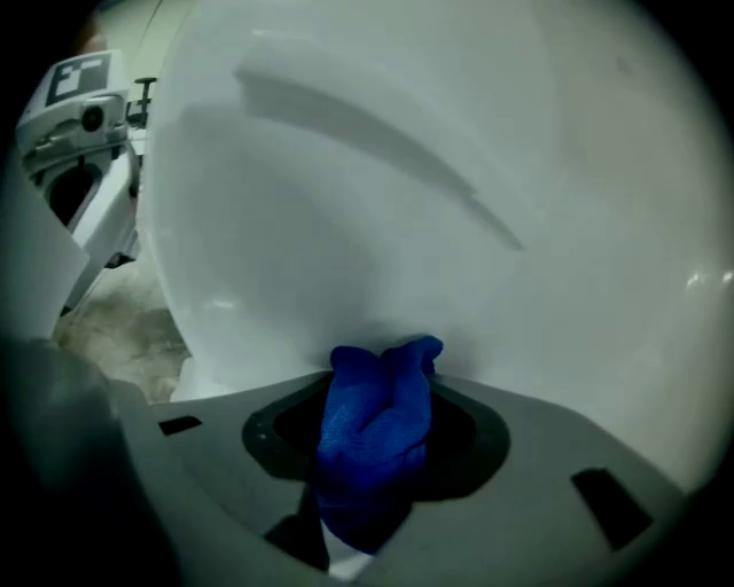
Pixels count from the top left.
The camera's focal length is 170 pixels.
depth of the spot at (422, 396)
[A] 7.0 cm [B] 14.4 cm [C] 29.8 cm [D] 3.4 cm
[A] 7.0 cm

